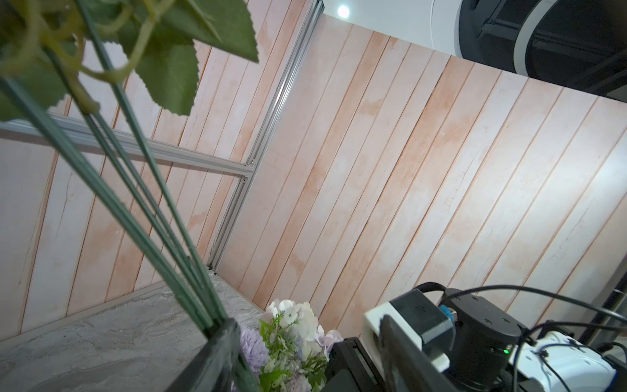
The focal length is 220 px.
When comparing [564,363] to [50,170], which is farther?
[50,170]

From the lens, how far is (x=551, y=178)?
57.0 centimetres

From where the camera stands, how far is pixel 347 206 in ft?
2.40

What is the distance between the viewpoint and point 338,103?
0.74 m

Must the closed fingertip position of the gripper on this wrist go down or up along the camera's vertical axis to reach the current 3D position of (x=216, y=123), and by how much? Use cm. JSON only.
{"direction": "up", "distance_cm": 25.6}

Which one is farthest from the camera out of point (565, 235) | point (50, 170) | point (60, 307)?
point (565, 235)

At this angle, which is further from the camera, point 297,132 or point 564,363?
point 297,132

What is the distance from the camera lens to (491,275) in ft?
2.00

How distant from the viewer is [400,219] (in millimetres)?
683

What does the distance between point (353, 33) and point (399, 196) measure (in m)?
0.52

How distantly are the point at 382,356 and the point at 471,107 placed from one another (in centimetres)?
76.0

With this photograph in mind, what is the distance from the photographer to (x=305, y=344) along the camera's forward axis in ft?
0.88

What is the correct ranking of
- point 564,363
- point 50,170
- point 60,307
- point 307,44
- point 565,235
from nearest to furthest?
1. point 564,363
2. point 50,170
3. point 60,307
4. point 565,235
5. point 307,44

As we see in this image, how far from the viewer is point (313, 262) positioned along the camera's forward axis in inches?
30.18

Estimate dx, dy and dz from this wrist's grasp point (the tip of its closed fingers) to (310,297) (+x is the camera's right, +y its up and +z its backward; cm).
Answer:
(1.2, -26.2, -67.6)

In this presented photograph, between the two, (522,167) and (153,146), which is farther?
(522,167)

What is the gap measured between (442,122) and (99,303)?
101.7 cm

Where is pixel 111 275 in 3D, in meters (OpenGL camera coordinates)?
(-0.473, -0.165, -0.530)

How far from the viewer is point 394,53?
683 millimetres

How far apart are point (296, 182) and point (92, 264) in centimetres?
56.1

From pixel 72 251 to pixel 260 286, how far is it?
53.1 cm

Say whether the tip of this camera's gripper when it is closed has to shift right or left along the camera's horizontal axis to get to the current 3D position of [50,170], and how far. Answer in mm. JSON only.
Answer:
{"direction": "left", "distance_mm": 426}

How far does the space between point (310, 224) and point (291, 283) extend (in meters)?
0.21

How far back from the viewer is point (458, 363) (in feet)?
0.60

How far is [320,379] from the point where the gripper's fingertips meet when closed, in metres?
0.22

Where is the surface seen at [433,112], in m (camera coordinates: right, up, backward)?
(0.377, 0.249, -0.654)

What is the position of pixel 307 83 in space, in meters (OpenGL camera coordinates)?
(0.001, 0.388, -0.765)
